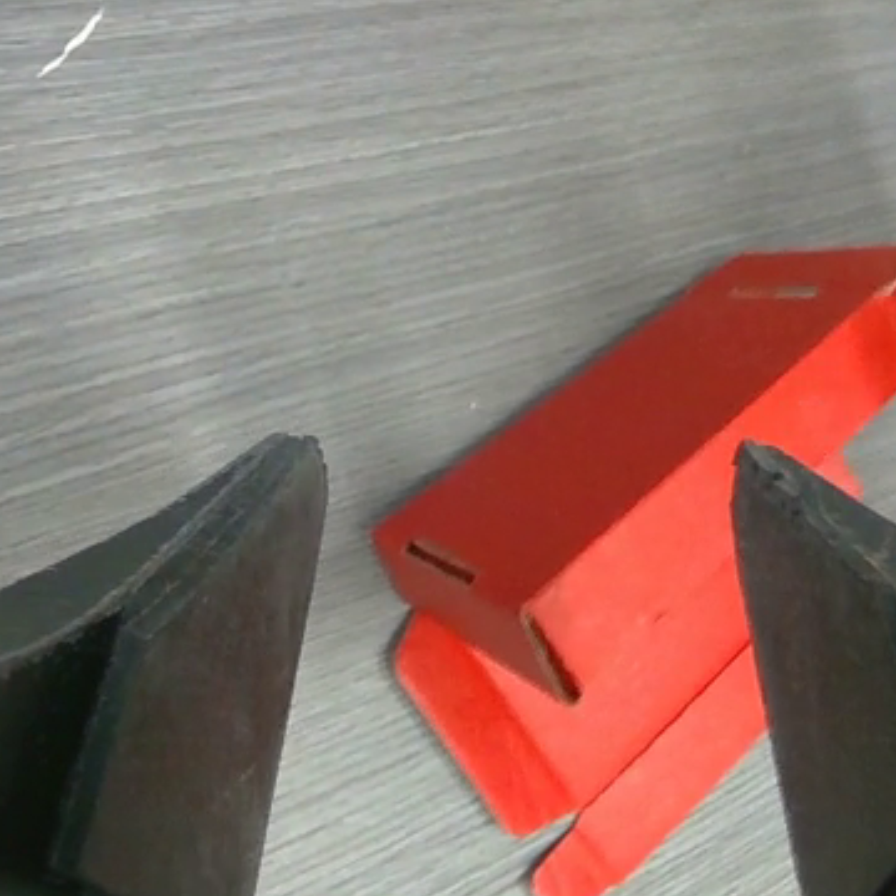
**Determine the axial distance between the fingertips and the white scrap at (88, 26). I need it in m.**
0.151 meters

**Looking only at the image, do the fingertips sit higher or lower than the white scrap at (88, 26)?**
lower

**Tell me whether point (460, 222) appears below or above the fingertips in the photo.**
above

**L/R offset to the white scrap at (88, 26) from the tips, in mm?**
119 millimeters left

